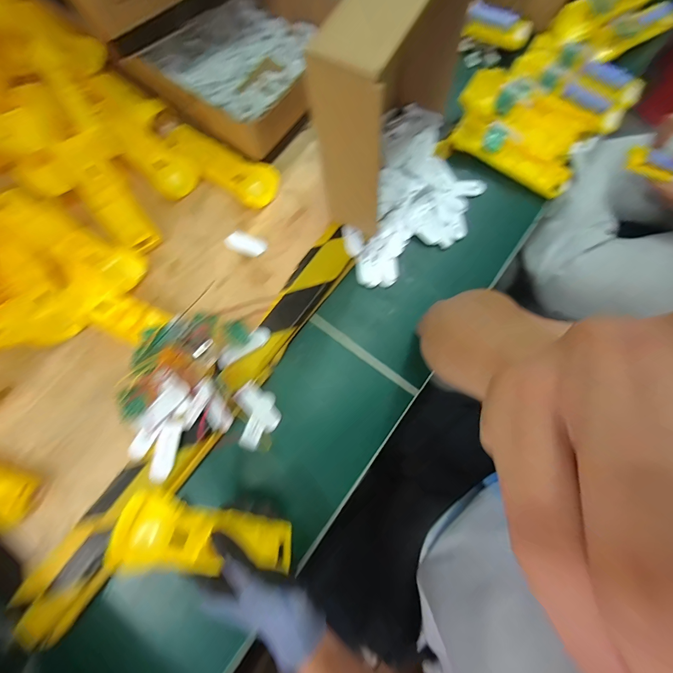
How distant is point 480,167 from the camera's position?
0.447m

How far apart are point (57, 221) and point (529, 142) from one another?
0.597 meters

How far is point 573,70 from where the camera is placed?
0.456 m

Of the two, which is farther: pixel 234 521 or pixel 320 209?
pixel 320 209

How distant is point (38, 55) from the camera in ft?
1.304

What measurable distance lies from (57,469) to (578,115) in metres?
0.796

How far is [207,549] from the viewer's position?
0.916 feet

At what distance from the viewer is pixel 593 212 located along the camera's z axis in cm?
58.7

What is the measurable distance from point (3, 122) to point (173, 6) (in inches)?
9.69

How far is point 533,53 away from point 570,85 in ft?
0.226

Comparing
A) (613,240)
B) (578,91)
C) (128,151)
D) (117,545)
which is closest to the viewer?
(117,545)

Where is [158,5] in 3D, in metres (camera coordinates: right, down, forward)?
(-0.201, -0.374, 0.371)

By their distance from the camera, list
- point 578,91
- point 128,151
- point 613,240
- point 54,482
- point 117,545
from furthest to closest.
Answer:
point 613,240 → point 578,91 → point 128,151 → point 54,482 → point 117,545

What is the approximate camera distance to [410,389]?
1.287 feet

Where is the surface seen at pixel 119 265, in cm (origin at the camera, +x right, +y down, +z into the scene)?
(-25.7, -8.5, 38.8)

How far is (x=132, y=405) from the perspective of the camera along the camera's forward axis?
35.3cm

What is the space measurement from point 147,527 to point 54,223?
348mm

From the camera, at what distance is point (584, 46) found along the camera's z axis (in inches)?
17.84

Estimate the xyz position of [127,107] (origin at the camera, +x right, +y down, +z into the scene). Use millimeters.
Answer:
(-269, -294, 422)

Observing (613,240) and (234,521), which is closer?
(234,521)

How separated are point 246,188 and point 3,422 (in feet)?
1.256

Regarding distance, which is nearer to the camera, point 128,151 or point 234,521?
point 234,521

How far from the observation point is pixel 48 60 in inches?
15.70
